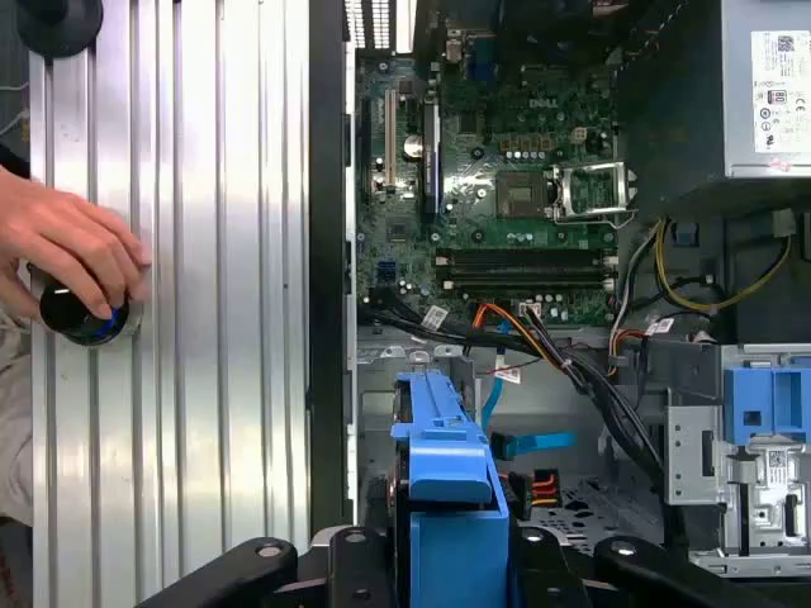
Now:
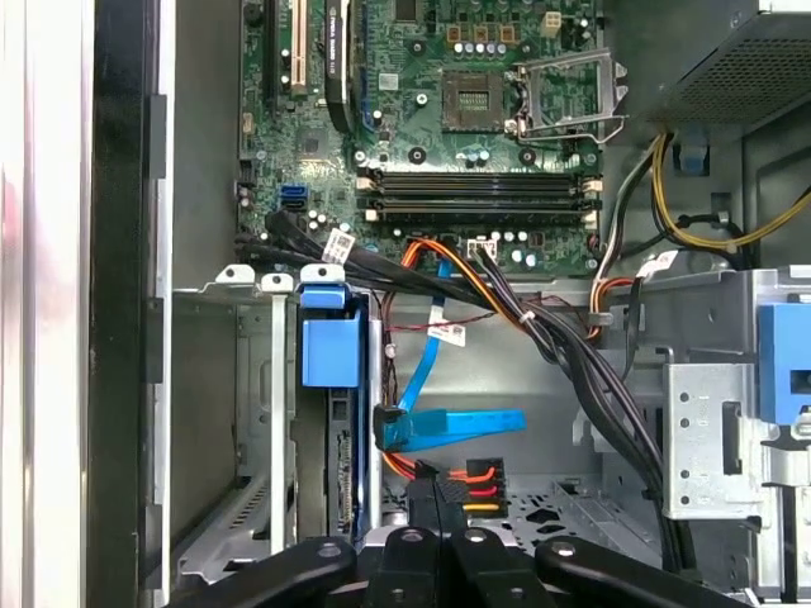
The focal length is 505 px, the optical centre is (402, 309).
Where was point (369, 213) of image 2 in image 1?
[446, 283]
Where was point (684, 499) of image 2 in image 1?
[678, 492]
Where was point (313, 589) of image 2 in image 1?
on the gripper
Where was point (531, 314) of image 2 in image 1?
[569, 361]
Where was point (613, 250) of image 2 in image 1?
[626, 306]
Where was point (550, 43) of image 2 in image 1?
[577, 148]
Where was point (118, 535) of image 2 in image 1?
[329, 518]
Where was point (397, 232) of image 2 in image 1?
[465, 296]
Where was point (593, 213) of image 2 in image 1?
[611, 280]
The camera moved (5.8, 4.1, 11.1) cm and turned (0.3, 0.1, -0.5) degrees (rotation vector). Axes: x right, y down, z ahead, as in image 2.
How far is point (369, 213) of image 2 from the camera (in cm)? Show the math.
Match in image 1: (446, 283)
Lens distortion: small
Without the rotation = (446, 283) rotated by (-0.3, -0.1, 0.5) degrees = (445, 286)
Parallax in x = 445 - 369 = 76 px
Pixels from centre = 445 - 402 = 43 px
Depth = (focal length * move right - pixels from centre * move ahead) / parallax = (505 * 5.8 - 43 * 11.1) / 76 = (2929 - 477.3) / 76 = 2451.7 / 76 = 32.3 cm
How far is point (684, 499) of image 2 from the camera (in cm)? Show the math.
Match in image 1: (678, 492)
Lens distortion: small
Without the rotation = (678, 492) rotated by (-0.3, -0.1, 0.5) degrees = (676, 497)
Parallax in x = 676 - 684 = -8 px, too small to triangulate
Estimated depth ≈ 19.4 cm
